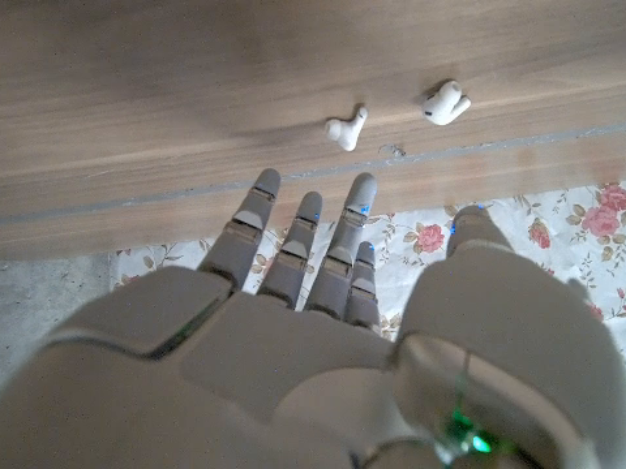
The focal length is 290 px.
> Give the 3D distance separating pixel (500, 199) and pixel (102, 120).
~55.1cm
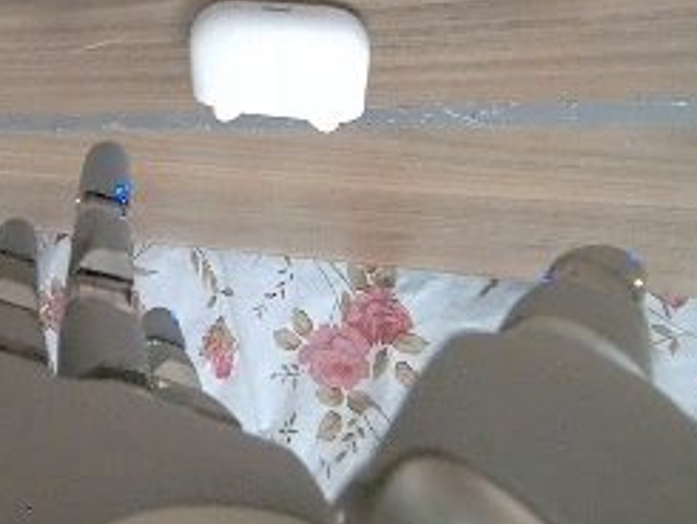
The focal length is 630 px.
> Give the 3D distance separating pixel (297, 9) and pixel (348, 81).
~2.7cm
